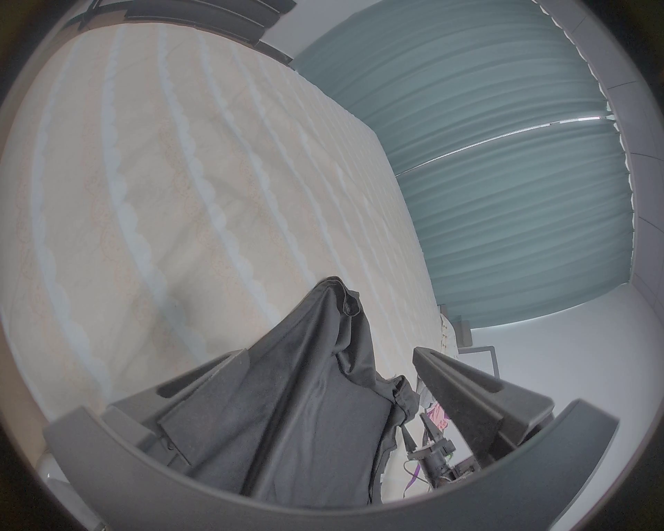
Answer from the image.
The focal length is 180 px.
What's the distance to pixel (227, 281) from the camera position?
A. 15 cm
B. 24 cm
Answer: A.
camera to pixel (195, 159) distance pls
A. 22 cm
B. 14 cm
Answer: B.
I'm checking: pixel (434, 195) further than 100 cm from the camera?
A. No
B. Yes
Answer: B.
How far from the camera would you say pixel (241, 280) is?
A. 16 cm
B. 8 cm
C. 69 cm
D. 33 cm
Answer: A.
How big is the depth gap between pixel (378, 356) and pixel (349, 387)?
A. 5 cm
B. 10 cm
Answer: B.
Estimate the distance from the camera to pixel (232, 174).
A. 17 cm
B. 36 cm
C. 76 cm
D. 162 cm
Answer: A.
